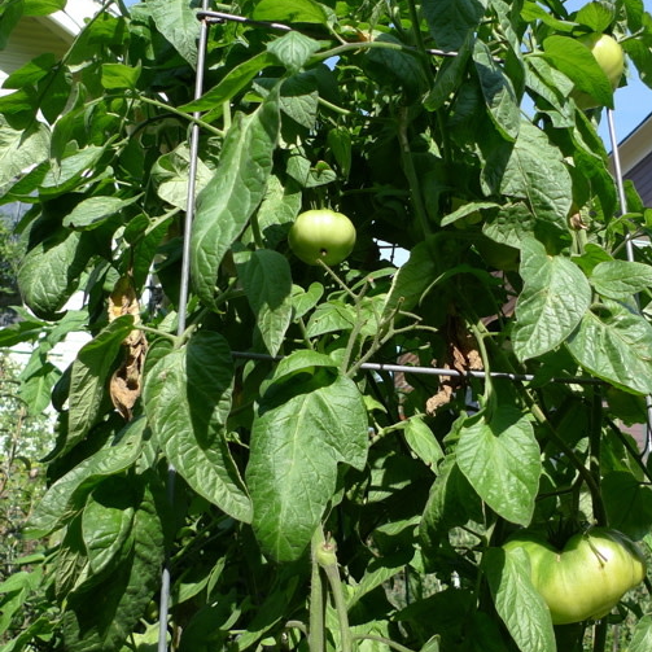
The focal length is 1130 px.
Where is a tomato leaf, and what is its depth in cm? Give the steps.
Location: (233, 192)
Opposite edges: (197, 291), (270, 101)
Span in pixels = sqrt((270 - 197)**2 + (291 - 101)**2) = 204 px
Real span ~ 14.8 cm
Depth = focal length * real span / span in pixels = 1130 * 14.8 / 204 = 82.0 cm
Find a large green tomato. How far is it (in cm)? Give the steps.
Location: (582, 572)
Opposite edges: (530, 574), (646, 569)
Span in pixels = sqrt((646 - 530)**2 + (574 - 569)**2) = 116 px
Real span ~ 9.3 cm
Depth = focal length * real span / span in pixels = 1130 * 9.3 / 116 = 90.6 cm
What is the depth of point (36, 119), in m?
1.173
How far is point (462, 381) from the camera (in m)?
1.040
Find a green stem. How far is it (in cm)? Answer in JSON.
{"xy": [322, 648], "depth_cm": 88.9}
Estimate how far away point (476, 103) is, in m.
0.933
